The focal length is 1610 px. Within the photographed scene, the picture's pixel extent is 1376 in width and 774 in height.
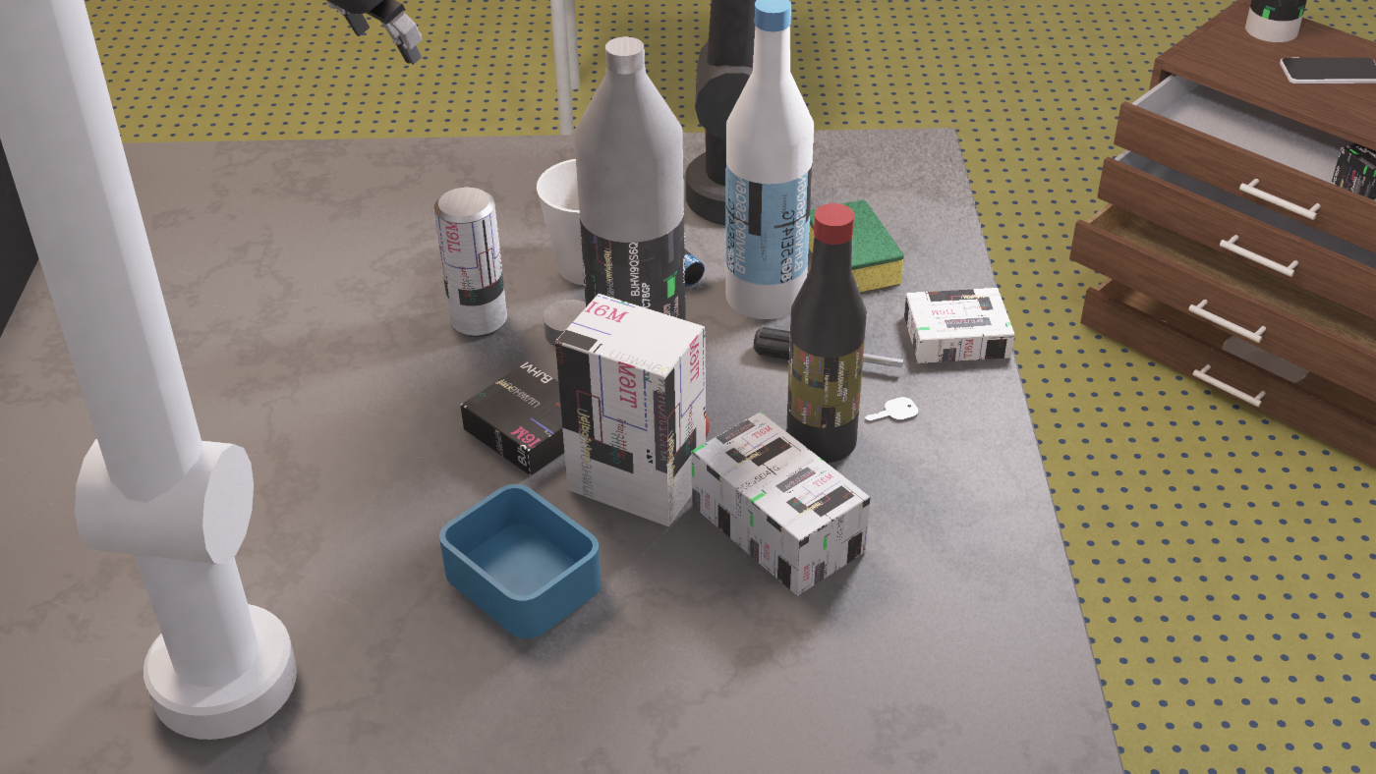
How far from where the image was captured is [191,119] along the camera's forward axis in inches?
139.50

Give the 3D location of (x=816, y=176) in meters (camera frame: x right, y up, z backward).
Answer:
(0.133, 0.219, -1.670)

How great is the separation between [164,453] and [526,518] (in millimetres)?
356

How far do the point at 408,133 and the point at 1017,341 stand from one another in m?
1.412

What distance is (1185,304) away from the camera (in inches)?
103.91

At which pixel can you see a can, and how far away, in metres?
[471, 260], 1.415 metres

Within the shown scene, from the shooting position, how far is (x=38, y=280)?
1550mm

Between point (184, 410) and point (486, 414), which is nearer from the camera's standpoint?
point (184, 410)

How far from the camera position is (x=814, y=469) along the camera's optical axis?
49.17 inches

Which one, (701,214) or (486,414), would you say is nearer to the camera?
(486,414)

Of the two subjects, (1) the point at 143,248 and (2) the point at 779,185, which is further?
(2) the point at 779,185

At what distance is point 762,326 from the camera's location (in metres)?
1.482

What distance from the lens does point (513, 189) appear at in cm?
165.8

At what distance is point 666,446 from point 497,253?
30.3cm

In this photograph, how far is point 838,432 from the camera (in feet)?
4.344

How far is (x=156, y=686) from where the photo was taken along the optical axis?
1.130 metres

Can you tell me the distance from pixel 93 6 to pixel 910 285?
306.0cm

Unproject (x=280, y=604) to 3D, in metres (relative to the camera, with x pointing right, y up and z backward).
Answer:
(-0.312, -0.167, -1.232)
